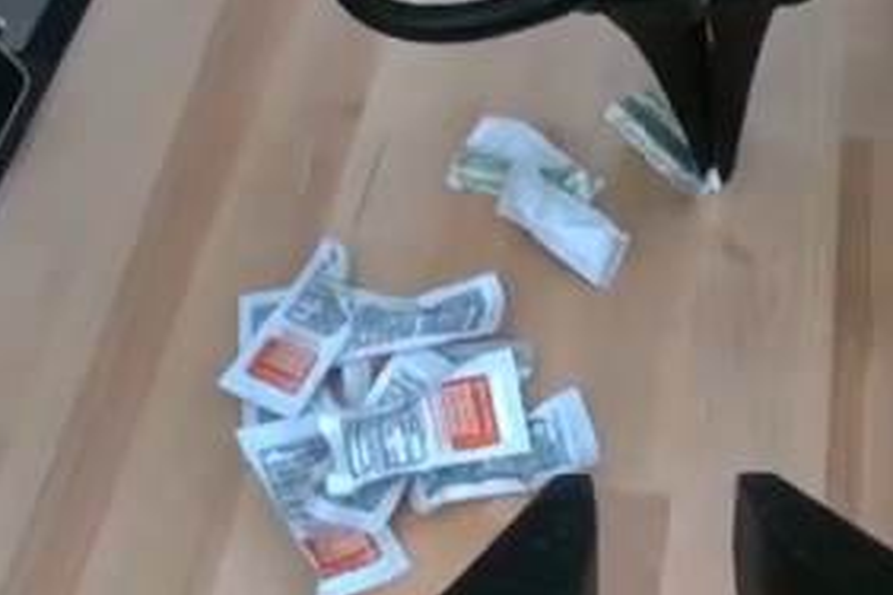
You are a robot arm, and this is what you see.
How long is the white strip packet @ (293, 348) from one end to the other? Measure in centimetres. Roughly 5.0 cm
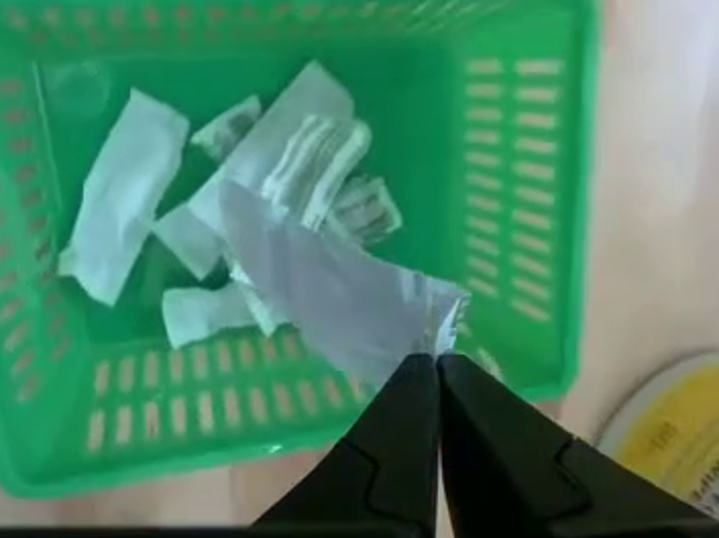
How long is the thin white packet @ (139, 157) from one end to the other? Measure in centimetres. Roughly 5.6 cm
